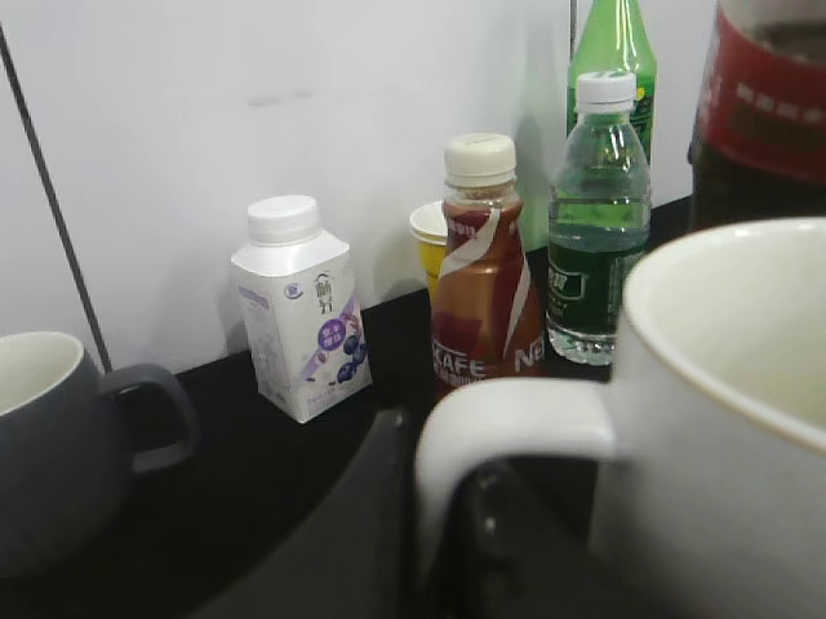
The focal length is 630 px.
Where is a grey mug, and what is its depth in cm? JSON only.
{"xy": [71, 440], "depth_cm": 27.3}
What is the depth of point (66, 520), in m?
0.276
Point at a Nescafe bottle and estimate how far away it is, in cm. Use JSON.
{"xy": [484, 271], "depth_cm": 28.7}
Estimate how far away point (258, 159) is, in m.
0.404
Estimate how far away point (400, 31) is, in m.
0.429
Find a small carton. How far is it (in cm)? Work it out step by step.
Location: (300, 314)
Opposite edges: (275, 196), (325, 411)
Apparent size = √((325 - 275)² + (411 - 196)²) = 221 px
Real size ≈ 12.5 cm
Depth = focal length × real size / apparent size = 630 × 12.5 / 221 = 35.6 cm
